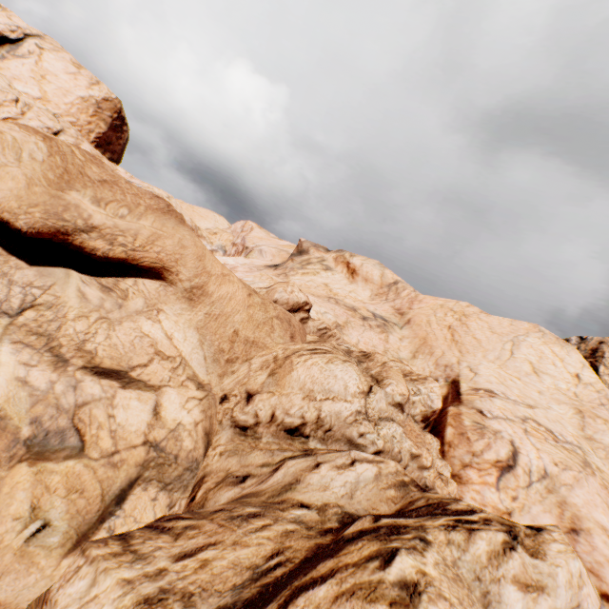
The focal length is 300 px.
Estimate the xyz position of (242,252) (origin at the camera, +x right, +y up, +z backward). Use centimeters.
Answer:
(-979, 815, -4784)

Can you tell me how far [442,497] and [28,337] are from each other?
10640 millimetres

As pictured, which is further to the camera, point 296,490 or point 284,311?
point 284,311

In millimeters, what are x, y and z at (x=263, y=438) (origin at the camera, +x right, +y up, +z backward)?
(-1314, -4243, -9664)

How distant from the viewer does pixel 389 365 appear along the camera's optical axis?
12.4 m

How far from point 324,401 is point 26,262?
1008cm

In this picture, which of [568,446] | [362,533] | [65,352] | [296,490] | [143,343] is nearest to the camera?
[362,533]

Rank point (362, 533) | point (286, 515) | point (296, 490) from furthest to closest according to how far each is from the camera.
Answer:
1. point (296, 490)
2. point (286, 515)
3. point (362, 533)

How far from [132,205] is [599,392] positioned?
2496 centimetres

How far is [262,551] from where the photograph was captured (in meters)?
4.72

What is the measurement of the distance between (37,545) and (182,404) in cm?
404

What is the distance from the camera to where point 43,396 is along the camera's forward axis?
22.9 feet

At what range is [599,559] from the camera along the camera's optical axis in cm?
1009

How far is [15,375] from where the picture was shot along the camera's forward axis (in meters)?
6.77

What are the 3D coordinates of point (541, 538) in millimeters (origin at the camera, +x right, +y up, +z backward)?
(3362, -3308, -4312)

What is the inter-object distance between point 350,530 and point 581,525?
467 inches

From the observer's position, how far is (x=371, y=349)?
70.2 feet

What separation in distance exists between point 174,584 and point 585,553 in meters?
13.7

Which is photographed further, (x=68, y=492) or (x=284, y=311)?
(x=284, y=311)

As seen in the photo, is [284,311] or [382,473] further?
[284,311]

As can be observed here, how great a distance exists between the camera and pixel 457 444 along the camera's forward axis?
13789 millimetres

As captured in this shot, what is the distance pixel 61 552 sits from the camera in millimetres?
6449

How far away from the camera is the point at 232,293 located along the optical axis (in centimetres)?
1212
